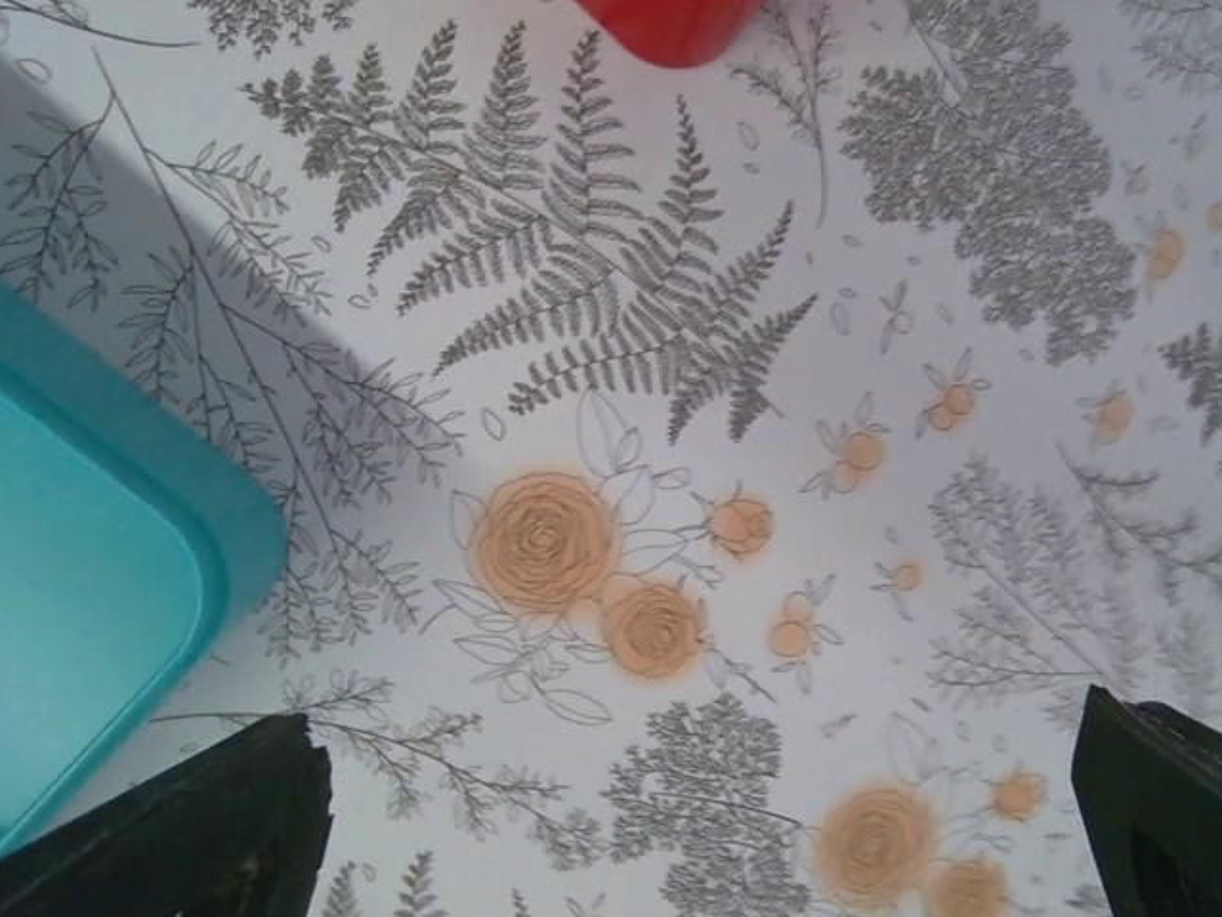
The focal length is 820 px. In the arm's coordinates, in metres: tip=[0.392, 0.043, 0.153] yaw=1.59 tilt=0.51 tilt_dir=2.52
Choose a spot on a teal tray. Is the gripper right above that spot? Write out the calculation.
Teal tray: at (88, 535)
Where the gripper would land: (566, 568)
Offset right in the image: about -0.116 m
Offset up in the image: about 0.014 m
Image right, in the arm's axes = (cos(yaw), sin(yaw)) = (cos(1.59), sin(1.59)) = (-0.019, 1.000)
Image up, in the arm's axes = (-sin(yaw), cos(yaw)) = (-1.000, -0.019)
Move = offset right * image right + offset up * image up = -0.116 * (-0.019, 1.000) + 0.014 * (-1.000, -0.019) = (-0.012, -0.116) m
Goal = tip + move = (0.392, 0.043) + (-0.012, -0.116) = (0.380, -0.073) m
Length of the move = sqrt((-0.012)^2 + (-0.116)^2) = 0.117 m
Lined up (within 0.02 m)? 0.117 >= 0.02, so no
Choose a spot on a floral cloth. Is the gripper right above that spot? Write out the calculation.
Floral cloth: at (831, 392)
Where the gripper would land: (566, 568)
Offset right in the image: about 0.080 m
Offset up in the image: about 0.049 m
Image right, in the arm's axes = (cos(yaw), sin(yaw)) = (cos(1.59), sin(1.59)) = (-0.019, 1.000)
Image up, in the arm's axes = (-sin(yaw), cos(yaw)) = (-1.000, -0.019)
Move = offset right * image right + offset up * image up = 0.080 * (-0.019, 1.000) + 0.049 * (-1.000, -0.019) = (-0.051, 0.079) m
Goal = tip + move = (0.392, 0.043) + (-0.051, 0.079) = (0.341, 0.122) m
Length of the move = sqrt((-0.051)^2 + 0.079^2) = 0.094 m
Lined up (within 0.02 m)? 0.094 >= 0.02, so no
